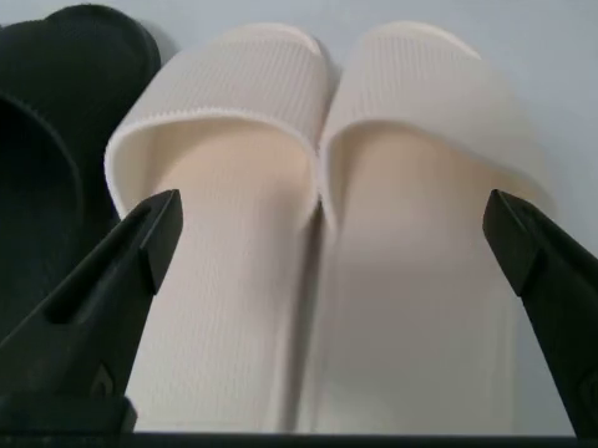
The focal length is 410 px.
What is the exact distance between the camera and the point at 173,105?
0.171 m

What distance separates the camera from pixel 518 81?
25.0 cm

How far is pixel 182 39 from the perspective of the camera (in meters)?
0.281

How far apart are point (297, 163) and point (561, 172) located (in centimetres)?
14.5

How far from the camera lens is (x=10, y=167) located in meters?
0.204

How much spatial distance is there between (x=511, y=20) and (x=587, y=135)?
0.105 metres

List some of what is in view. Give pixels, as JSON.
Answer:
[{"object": "cream slippers", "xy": [411, 274]}]

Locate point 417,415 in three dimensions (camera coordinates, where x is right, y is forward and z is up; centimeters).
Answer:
(4.7, 16.0, -7.6)

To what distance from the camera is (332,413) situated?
0.550 ft

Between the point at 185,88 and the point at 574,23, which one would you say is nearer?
the point at 185,88

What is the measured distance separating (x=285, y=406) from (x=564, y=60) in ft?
0.888

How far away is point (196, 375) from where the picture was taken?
0.174 meters

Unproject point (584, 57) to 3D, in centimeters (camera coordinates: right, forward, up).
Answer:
(18.7, 25.8, 10.9)

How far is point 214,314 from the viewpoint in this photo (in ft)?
0.612

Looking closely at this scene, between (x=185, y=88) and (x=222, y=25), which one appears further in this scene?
(x=222, y=25)

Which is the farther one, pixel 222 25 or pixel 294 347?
pixel 222 25

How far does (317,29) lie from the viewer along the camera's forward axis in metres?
0.280

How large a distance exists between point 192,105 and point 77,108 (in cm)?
6.2
